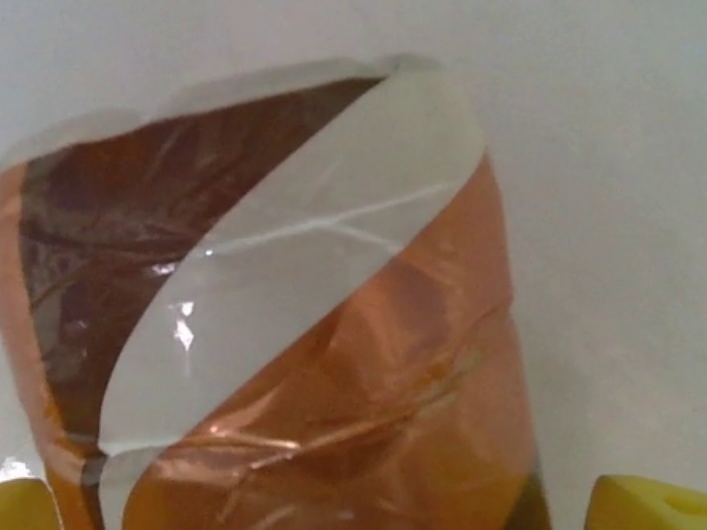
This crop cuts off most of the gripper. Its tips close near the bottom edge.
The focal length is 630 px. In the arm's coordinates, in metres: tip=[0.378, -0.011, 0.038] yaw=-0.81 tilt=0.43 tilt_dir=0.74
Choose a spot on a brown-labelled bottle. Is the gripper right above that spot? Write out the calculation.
Brown-labelled bottle: at (309, 501)
Spot straight below the gripper: (320, 510)
Offset right in the picture ≈ -0.002 m
Offset up in the picture ≈ 0.017 m
Picture right, in the arm's axes = (cos(yaw), sin(yaw)) = (cos(-0.81), sin(-0.81)) = (0.689, -0.724)
Picture up, in the arm's axes = (-sin(yaw), cos(yaw)) = (0.724, 0.689)
Move = offset right × picture right + offset up × picture up = -0.002 × (0.689, -0.724) + 0.017 × (0.724, 0.689) = (0.011, 0.013) m
Target = tip + move = (0.378, -0.011) + (0.011, 0.013) = (0.389, 0.002) m
Length of the move = √(0.011² + 0.013²) = 0.017 m
Lined up (within 0.02 m)? 0.017 < 0.02, so yes
